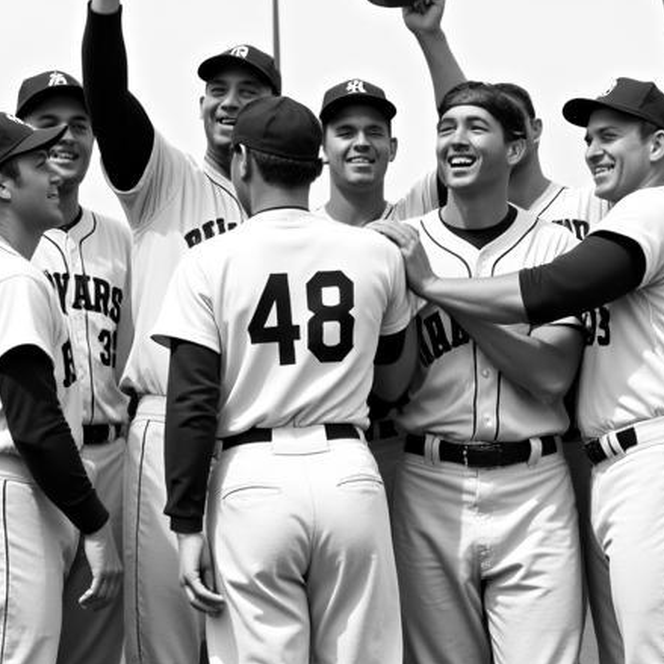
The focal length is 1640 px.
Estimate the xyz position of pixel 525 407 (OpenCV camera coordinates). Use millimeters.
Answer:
(536, 210, 4582)

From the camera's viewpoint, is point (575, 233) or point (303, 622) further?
point (575, 233)

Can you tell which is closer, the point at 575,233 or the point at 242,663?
the point at 242,663

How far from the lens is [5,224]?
174 inches

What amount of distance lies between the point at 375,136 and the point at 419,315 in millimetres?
661

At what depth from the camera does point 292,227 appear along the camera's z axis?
4330 mm

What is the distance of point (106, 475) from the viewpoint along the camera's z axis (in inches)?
193

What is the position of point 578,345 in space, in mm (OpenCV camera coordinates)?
(684, 38, 4594)

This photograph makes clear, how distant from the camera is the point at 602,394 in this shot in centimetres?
456

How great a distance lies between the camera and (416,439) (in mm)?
4668

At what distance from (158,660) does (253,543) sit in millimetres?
687

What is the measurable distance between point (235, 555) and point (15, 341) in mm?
784

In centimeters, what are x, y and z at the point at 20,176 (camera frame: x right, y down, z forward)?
(-84, -42, 438)

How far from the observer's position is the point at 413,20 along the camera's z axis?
5.57m

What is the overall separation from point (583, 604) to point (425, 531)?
0.48m

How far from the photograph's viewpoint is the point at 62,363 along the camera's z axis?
4383 mm

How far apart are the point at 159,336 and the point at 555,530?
121 cm

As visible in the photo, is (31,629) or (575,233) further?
(575,233)

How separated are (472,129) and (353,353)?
2.64 ft

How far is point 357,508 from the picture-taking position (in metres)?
4.18

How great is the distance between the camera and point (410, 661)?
15.3 ft
